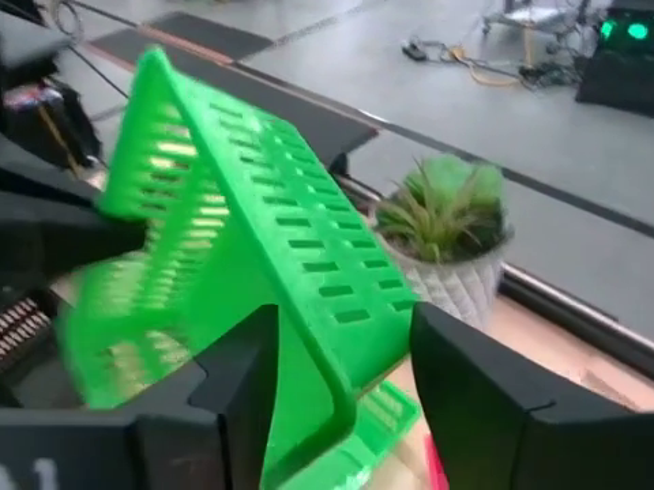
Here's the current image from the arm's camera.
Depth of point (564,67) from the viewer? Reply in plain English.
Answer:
I'd say 2.99 m.
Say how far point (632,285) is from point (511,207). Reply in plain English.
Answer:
Roughly 0.55 m.
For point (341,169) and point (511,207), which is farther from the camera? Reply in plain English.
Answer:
The more distant is point (511,207).
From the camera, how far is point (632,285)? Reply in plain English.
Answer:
Approximately 1.63 m.
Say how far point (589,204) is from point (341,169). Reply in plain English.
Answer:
Best guess: 1.69 m.
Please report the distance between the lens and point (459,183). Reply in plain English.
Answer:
Point (459,183) sits about 0.42 m away.
